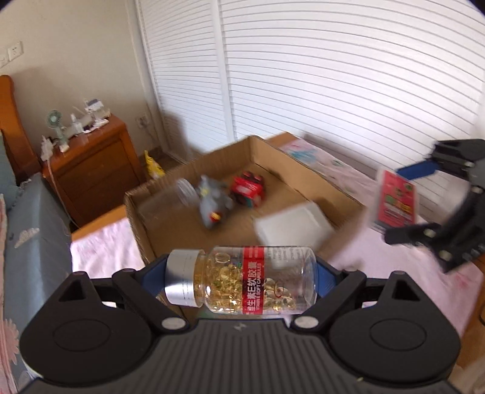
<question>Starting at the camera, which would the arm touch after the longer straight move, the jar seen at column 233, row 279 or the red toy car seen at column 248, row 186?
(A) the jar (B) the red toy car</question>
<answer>B</answer>
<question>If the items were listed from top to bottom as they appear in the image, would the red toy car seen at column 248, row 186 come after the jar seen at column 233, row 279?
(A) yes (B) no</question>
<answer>B</answer>
